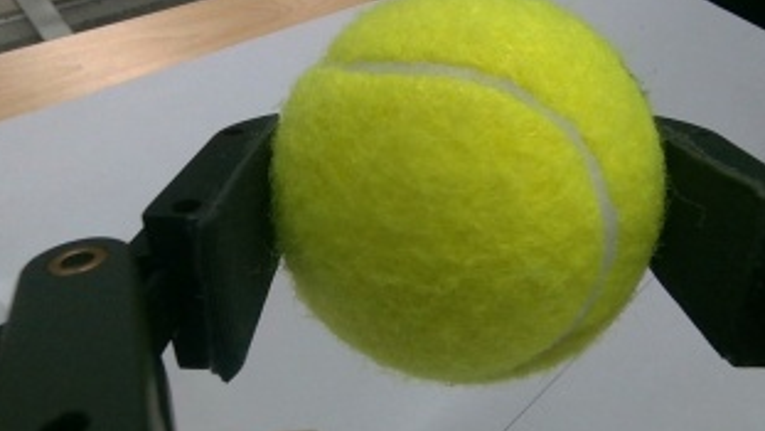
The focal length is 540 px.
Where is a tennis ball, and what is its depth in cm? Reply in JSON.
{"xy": [471, 166], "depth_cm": 7.7}
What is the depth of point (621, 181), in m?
0.083
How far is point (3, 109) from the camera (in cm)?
33.6
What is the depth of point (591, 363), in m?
0.247
